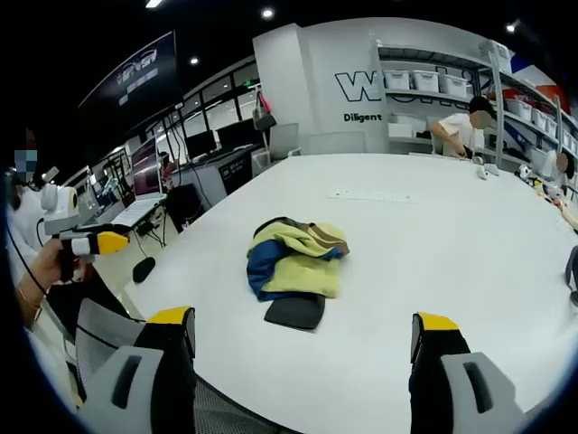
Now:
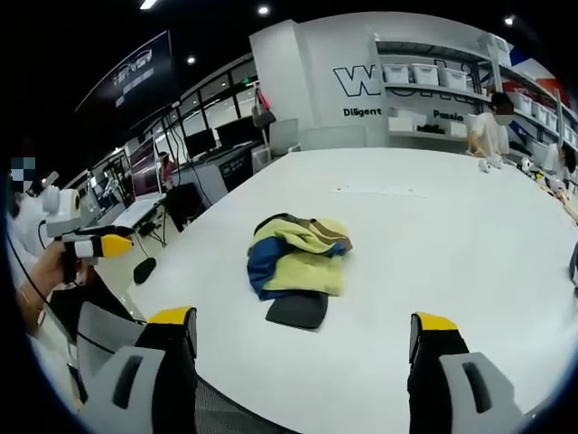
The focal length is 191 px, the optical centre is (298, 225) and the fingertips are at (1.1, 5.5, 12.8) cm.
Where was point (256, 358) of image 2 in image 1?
[254, 357]
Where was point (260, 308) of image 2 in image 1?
[259, 309]
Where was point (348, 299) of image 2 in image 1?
[345, 302]
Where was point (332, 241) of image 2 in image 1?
[330, 245]
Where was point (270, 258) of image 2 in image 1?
[269, 260]
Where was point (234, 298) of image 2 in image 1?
[233, 299]
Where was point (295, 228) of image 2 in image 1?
[294, 231]
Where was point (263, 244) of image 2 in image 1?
[262, 247]
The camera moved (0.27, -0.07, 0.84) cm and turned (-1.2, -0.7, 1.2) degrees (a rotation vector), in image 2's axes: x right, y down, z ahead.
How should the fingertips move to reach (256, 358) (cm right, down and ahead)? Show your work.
In image 1: (254, 357)
Lens distortion: too large to triangulate
Depth by eye ≈ 21.4 cm
Right of the camera ≈ -6.0 cm
Down from the camera ≈ 18.5 cm
From the fingertips = (right, down, depth) − fingertips = (-6.0, 18.5, 21.4) − (1.1, 5.5, 12.8) = (-7.1, 13.0, 8.6) cm
Is that point where the fingertips would close? no
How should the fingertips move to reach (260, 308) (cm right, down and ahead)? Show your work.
In image 1: (259, 309)
Lens distortion: small
Without the rotation = (259, 309) rotated by (1.2, 0.7, -1.2) degrees = (263, 305)
Disparity in x = 263 − 260 = 3 px, too small to triangulate
Depth by eye ≈ 28.9 cm
Right of the camera ≈ -6.3 cm
Down from the camera ≈ 13.7 cm
From the fingertips = (right, down, depth) − fingertips = (-6.3, 13.7, 28.9) − (1.1, 5.5, 12.8) = (-7.4, 8.2, 16.1) cm
Is that point where the fingertips would close? no
